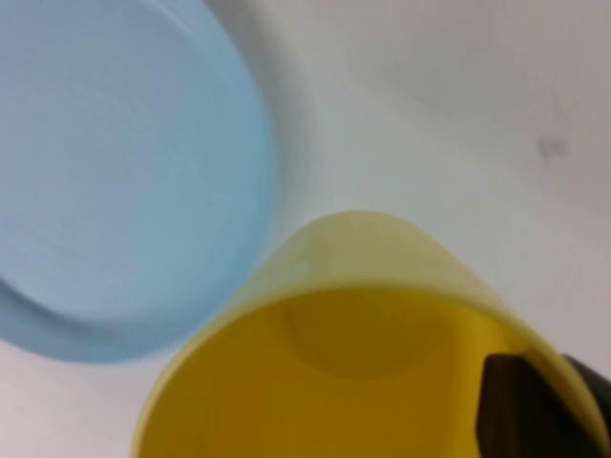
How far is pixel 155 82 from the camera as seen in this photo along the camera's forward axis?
10.82 inches

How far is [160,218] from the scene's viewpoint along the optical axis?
28.8 centimetres

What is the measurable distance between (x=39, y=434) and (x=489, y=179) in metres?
0.27

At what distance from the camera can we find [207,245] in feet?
0.95

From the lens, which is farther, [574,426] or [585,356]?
[585,356]

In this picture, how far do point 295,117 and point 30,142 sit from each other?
0.13m

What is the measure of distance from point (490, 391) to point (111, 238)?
0.739 feet

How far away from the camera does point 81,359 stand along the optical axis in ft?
0.99

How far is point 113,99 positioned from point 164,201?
0.05 m

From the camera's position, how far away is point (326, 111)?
27.4cm

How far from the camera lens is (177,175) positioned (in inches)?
11.14

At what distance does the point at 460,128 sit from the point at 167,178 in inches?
5.62

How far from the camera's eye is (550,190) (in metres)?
0.28

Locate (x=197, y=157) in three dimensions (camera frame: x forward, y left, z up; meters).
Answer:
(0.281, 0.049, 0.038)

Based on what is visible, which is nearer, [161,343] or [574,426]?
[574,426]

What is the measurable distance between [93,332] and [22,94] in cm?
12.3

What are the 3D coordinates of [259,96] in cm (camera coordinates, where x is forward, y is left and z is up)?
(27.1, 1.8, 6.5)

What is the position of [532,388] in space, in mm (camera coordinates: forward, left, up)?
(96, -39, -25)

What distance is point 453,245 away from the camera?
11.16 inches

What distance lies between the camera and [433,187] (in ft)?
0.91
